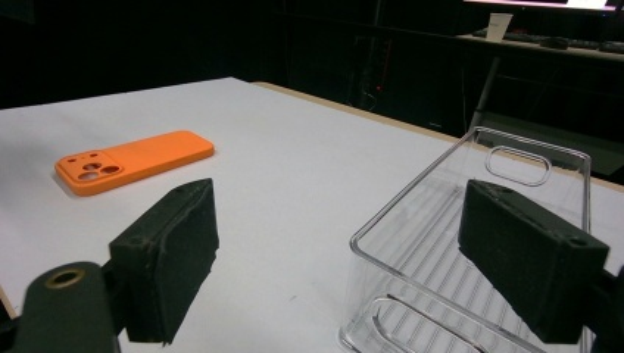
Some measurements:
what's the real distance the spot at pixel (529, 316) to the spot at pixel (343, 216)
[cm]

Around 23.0 centimetres, point to point.

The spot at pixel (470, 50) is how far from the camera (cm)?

That's 106.2 centimetres.

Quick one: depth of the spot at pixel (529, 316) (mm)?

Close to 73 millimetres.

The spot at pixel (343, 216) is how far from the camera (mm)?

The camera is 303 millimetres from the spot at pixel (343, 216).

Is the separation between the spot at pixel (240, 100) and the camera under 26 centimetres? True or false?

false

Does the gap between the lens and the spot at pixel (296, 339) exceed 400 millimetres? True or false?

false

